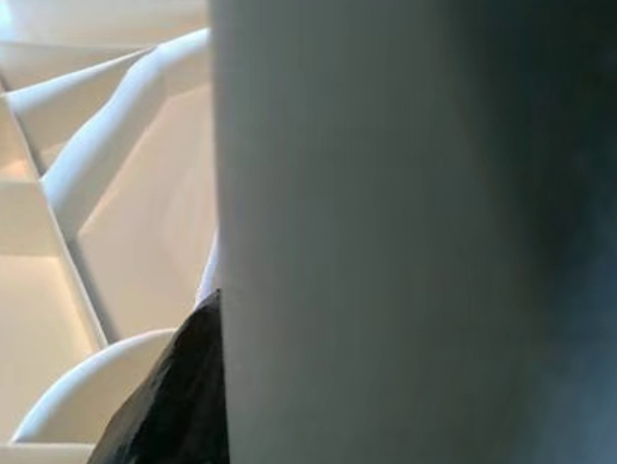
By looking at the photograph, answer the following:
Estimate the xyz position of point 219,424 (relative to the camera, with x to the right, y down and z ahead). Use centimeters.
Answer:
(-0.9, 2.0, 6.3)

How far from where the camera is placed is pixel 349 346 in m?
0.057

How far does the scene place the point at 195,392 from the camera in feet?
0.218

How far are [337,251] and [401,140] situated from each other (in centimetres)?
1.2

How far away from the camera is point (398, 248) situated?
52 millimetres

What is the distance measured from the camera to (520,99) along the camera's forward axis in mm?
45

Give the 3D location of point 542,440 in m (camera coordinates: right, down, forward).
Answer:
(0.021, 0.019, 0.055)

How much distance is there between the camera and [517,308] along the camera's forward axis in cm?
5.1

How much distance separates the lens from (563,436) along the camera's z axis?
5.4 cm

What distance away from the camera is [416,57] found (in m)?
0.048

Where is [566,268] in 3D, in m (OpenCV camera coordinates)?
(0.021, 0.003, 0.049)

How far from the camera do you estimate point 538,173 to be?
0.047 m

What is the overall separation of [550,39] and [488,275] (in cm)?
1.9

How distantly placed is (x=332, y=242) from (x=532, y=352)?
20mm

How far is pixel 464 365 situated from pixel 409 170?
0.018 metres

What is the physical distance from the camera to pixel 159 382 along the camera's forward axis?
6.9 cm
